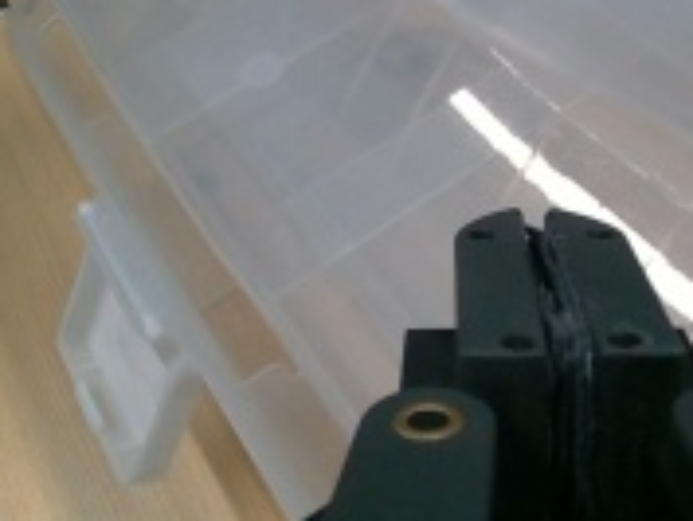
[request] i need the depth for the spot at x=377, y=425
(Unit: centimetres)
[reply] approx. 7.2 centimetres
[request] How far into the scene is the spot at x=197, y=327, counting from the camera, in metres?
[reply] approx. 0.230 metres
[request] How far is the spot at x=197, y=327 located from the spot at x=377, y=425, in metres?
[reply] approx. 0.162 metres
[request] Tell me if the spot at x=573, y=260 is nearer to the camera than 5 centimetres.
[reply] no
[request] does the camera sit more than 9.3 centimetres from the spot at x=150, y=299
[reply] yes
